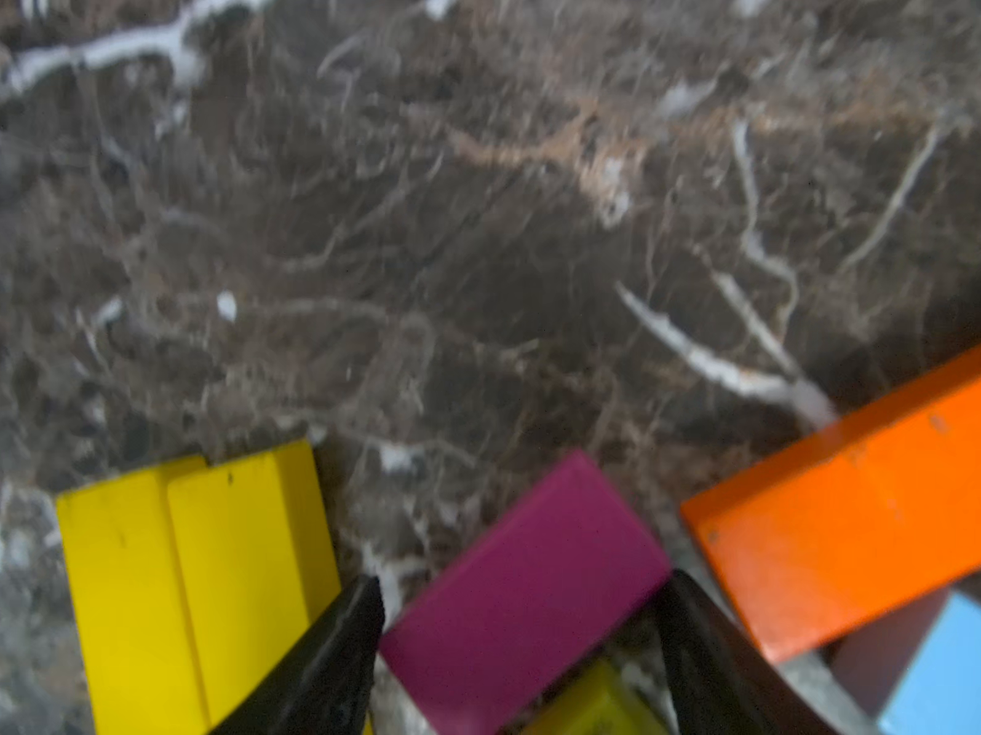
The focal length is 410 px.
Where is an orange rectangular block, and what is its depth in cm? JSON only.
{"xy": [967, 464], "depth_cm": 7.7}
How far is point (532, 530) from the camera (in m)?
0.085
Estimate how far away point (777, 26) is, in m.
0.098
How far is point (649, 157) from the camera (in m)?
0.100
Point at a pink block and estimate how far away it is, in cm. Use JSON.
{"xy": [569, 562], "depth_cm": 8.4}
